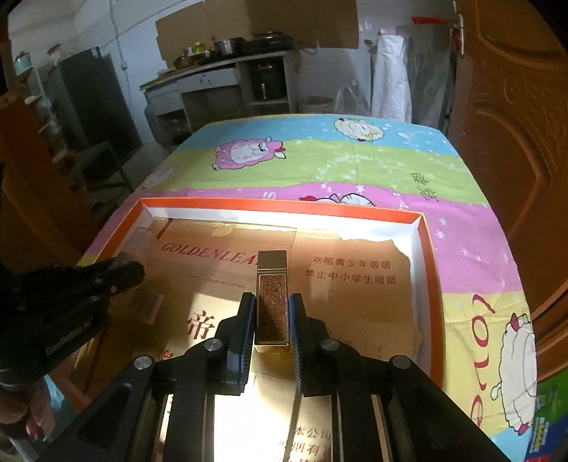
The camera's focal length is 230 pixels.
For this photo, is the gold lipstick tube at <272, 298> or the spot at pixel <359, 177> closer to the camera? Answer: The gold lipstick tube at <272, 298>
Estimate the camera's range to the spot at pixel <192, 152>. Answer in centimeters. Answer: 38.6 cm
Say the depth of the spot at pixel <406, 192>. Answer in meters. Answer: 0.243 m
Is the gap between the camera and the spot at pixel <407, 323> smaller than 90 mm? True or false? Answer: False
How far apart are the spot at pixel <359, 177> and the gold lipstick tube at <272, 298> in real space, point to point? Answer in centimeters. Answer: 20.1 cm
